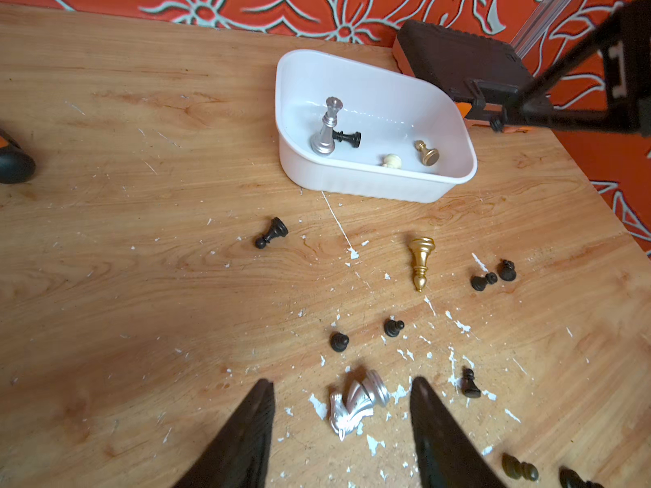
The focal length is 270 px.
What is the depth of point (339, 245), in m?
0.30
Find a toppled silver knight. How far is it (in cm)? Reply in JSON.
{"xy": [358, 401], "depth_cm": 22.2}
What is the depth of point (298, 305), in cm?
25.9
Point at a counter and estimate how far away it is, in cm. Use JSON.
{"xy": [115, 275], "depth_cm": 22.5}
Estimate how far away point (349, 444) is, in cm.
22.2
